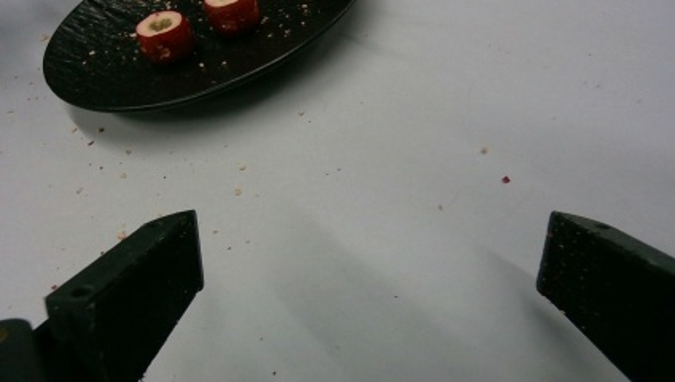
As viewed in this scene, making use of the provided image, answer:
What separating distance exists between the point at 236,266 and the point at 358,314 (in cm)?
4.9

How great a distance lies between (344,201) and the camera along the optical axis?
0.135m

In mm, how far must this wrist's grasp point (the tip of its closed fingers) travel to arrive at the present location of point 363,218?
17

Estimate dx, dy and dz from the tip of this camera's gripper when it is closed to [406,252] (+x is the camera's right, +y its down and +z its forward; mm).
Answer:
(15, 15, 6)

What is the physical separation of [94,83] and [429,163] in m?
0.184

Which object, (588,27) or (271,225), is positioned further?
(588,27)

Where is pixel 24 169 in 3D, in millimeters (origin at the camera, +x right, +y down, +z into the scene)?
(-169, -11, 186)

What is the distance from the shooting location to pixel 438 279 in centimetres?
11.1

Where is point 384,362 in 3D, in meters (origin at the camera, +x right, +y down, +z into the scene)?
(0.014, 0.050, 0.101)

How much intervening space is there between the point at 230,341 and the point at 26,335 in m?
0.072

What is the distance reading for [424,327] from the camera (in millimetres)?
104

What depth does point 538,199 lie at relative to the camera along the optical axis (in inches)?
4.71

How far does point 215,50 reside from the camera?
198mm

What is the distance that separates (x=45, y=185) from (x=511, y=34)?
24.8 cm

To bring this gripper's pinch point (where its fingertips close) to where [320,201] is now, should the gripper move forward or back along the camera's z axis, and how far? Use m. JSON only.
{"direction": "forward", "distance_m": 0.025}

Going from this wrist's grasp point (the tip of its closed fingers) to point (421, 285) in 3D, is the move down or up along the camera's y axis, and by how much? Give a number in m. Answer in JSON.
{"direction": "down", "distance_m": 0.024}

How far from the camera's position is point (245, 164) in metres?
0.157

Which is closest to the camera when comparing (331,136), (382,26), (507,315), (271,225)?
(507,315)

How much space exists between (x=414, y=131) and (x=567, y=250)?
0.272 ft

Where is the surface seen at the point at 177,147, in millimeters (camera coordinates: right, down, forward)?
(-80, -22, 172)

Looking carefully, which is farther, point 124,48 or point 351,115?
point 124,48

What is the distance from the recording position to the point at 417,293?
0.110 meters

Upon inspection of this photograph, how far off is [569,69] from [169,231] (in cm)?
16.9

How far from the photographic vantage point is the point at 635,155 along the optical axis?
0.399 feet

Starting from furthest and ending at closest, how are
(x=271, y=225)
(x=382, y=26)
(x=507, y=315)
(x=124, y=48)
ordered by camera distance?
(x=124, y=48), (x=382, y=26), (x=271, y=225), (x=507, y=315)

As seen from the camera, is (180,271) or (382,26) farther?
(382,26)

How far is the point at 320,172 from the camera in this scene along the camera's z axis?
0.145m
